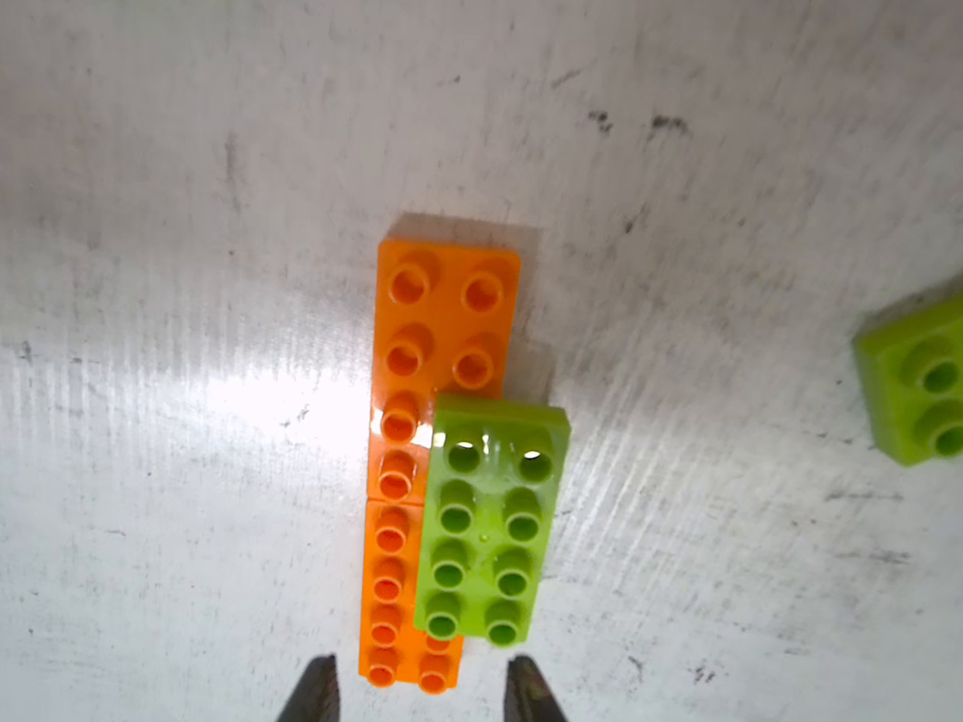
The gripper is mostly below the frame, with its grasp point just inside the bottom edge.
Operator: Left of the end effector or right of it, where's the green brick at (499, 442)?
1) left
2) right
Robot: 2) right
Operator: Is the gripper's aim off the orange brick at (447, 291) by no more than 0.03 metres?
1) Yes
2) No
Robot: 2) No
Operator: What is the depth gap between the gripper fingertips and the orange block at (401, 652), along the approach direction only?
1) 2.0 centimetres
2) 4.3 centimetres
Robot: 2) 4.3 centimetres
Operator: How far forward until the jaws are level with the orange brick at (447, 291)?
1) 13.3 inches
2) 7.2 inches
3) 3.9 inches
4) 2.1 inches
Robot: 4) 2.1 inches
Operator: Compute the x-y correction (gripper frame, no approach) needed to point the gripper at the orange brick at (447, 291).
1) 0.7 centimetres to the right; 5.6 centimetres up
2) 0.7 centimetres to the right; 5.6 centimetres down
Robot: 1) 0.7 centimetres to the right; 5.6 centimetres up
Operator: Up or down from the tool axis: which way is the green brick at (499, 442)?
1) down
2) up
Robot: 2) up
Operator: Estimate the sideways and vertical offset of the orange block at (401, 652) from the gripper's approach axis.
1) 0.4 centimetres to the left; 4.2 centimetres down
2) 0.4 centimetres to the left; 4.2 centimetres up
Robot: 1) 0.4 centimetres to the left; 4.2 centimetres down
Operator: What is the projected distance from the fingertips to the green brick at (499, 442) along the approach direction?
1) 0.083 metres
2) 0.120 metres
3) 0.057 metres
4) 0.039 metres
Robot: 4) 0.039 metres
